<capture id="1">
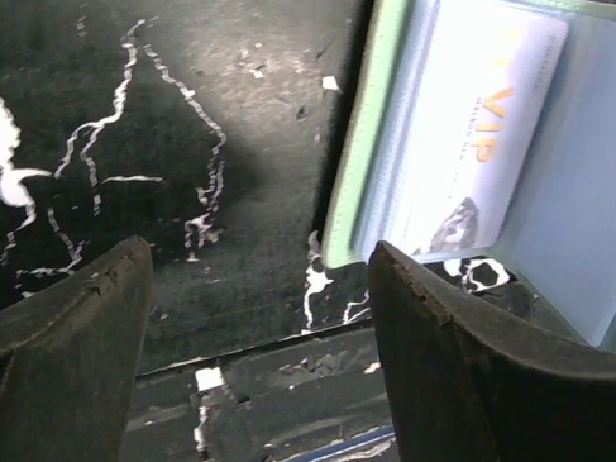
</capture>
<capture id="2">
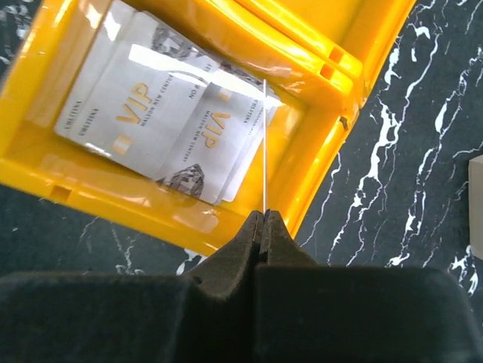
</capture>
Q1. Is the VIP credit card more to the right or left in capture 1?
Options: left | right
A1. right

